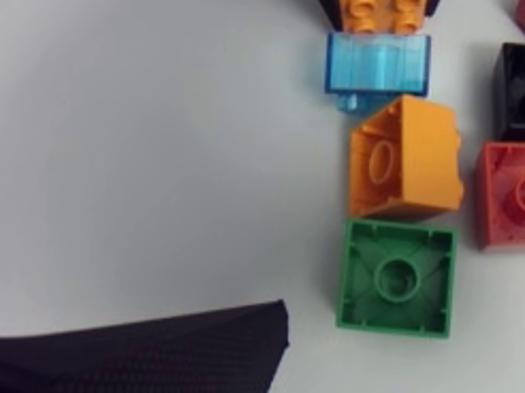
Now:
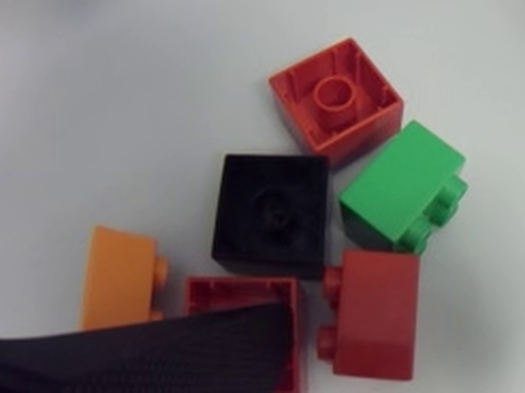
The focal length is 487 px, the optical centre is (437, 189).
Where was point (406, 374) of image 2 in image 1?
out of view
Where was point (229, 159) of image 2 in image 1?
[506, 46]
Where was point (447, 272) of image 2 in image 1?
out of view
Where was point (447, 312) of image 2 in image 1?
out of view
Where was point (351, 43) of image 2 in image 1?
out of view
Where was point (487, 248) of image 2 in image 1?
out of view
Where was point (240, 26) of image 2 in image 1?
out of view
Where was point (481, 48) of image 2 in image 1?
out of view
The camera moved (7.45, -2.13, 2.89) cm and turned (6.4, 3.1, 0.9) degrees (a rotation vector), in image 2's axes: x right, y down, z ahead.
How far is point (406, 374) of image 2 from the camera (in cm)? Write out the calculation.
Match in image 1: out of view, so can't triangulate
Depth ~ 10.9 cm
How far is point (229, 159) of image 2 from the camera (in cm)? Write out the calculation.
Match in image 1: (506, 46)
Lens distortion: too large to triangulate
Depth ~ 13.2 cm
